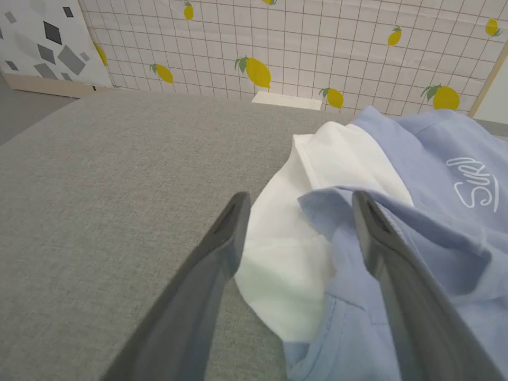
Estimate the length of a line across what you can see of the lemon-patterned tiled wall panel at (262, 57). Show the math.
True span ≈ 123.9 cm
Opposite edges: (107, 57), (502, 57)
Apparent span = 502 - 107 = 395 px
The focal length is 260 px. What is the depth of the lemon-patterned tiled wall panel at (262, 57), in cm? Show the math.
Depth = focal length * true span / apparent span = 260 * 123.9 / 395 = 81.6 cm
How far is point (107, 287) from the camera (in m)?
0.158
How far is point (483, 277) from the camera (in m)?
0.143
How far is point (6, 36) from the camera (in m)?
0.886
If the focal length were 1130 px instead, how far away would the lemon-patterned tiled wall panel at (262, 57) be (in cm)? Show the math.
Depth = focal length * true span / apparent span = 1130 * 123.9 / 395 = 354.4 cm
